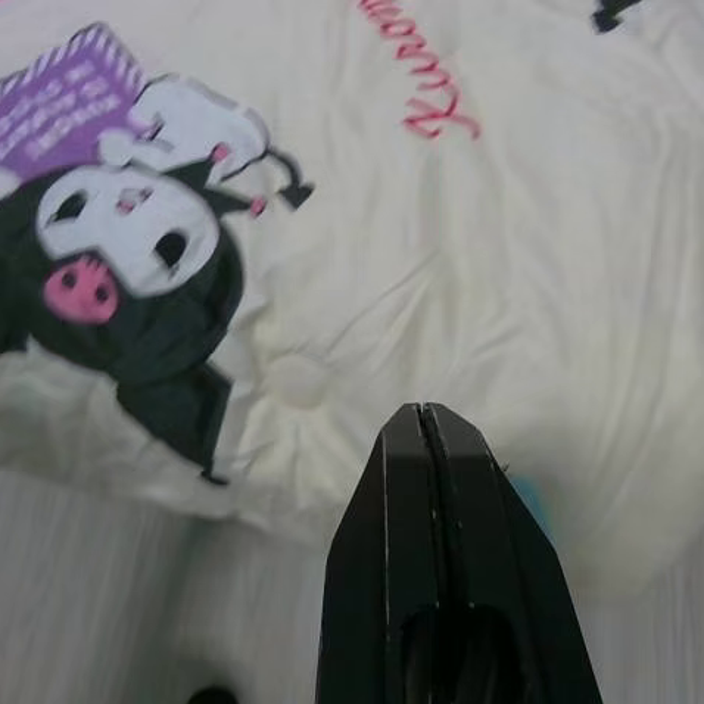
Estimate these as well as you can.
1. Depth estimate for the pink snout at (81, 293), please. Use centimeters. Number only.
32.9
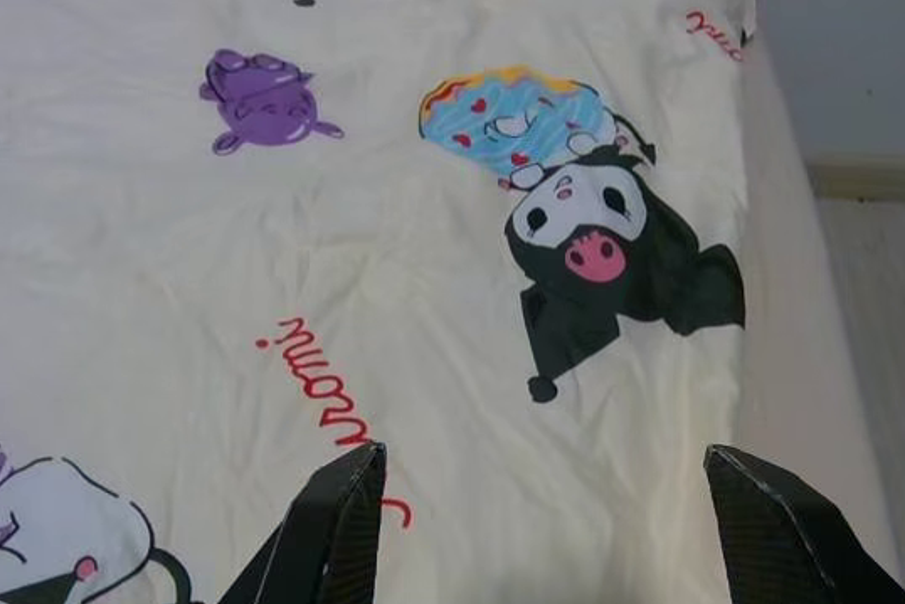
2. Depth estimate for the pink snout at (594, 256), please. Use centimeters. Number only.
45.3
